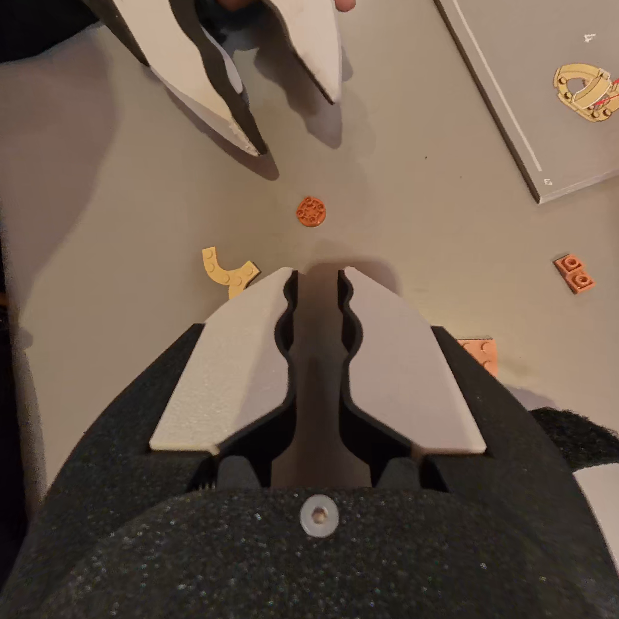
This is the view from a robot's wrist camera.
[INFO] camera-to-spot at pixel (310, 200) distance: 17.0 centimeters
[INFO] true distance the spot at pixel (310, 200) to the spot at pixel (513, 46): 12.6 centimeters
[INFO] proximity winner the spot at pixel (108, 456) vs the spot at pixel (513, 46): the spot at pixel (108, 456)
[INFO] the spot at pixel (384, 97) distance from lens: 16.8 centimeters
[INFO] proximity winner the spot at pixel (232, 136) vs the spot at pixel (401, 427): the spot at pixel (401, 427)
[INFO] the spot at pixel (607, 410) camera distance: 13.4 centimeters
